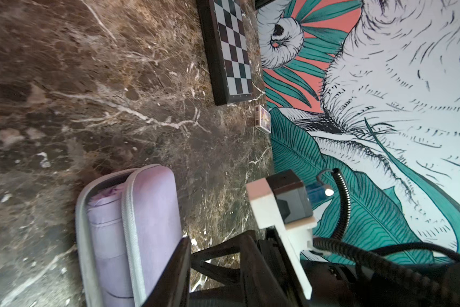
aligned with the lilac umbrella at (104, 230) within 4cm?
No
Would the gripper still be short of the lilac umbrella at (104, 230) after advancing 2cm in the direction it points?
Yes
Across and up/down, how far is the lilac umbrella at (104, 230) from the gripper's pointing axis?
Left: 9.0cm, then down: 4.1cm
